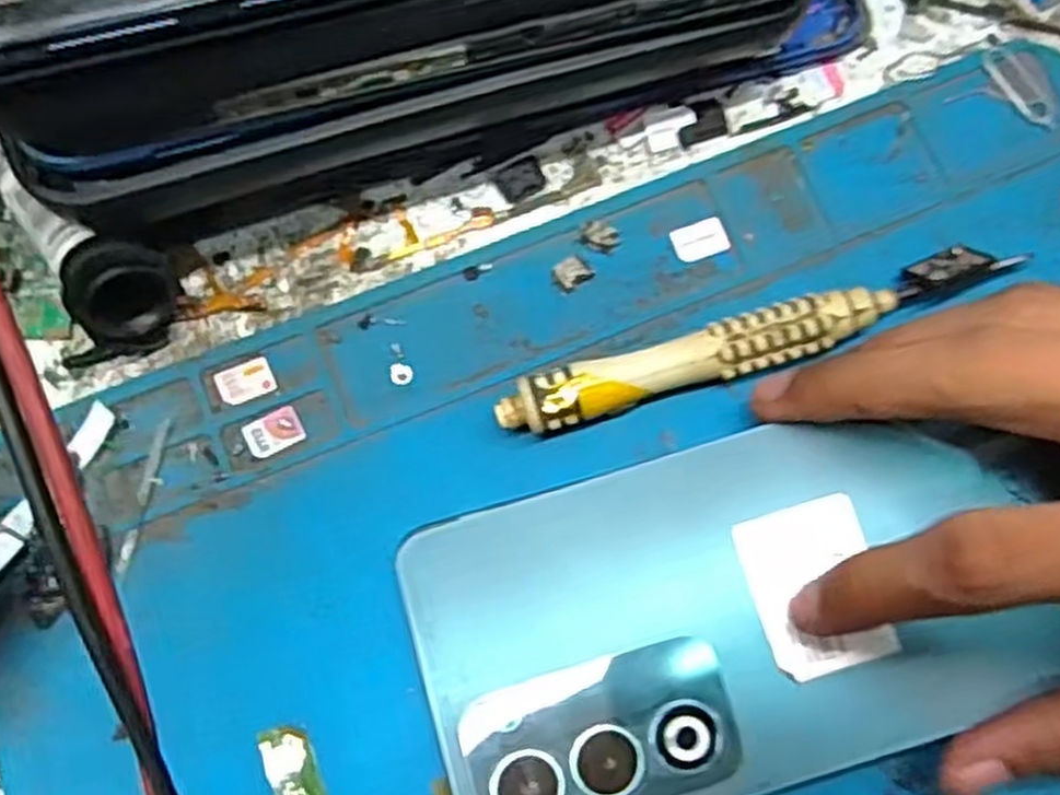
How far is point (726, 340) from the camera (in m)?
0.194
